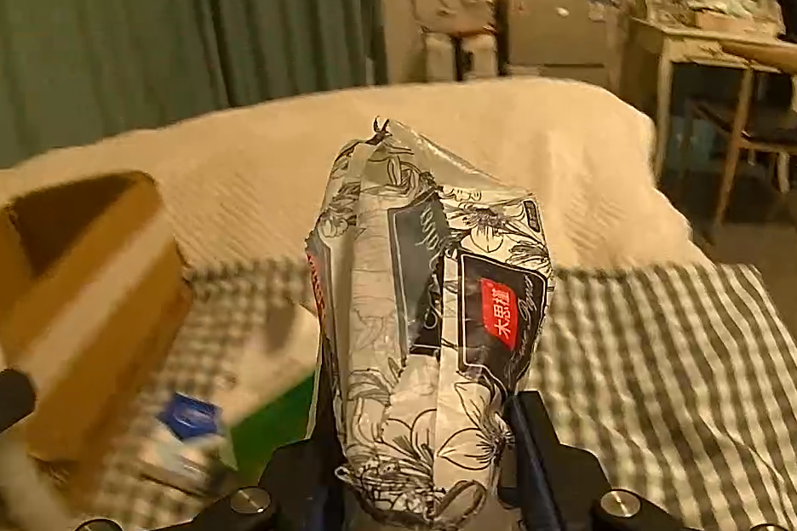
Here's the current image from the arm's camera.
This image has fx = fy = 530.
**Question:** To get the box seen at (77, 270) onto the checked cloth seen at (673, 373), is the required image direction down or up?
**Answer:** Down

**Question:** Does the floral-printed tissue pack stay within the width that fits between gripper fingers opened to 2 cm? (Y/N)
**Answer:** N

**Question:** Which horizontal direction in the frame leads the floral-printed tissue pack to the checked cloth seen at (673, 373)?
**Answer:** Right

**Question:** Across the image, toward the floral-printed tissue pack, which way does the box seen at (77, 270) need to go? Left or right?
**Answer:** Right

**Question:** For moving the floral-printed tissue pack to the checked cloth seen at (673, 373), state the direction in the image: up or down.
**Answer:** Down

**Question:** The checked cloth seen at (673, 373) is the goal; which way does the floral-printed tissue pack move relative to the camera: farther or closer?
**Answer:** Farther

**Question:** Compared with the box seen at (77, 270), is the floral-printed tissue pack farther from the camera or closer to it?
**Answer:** Closer

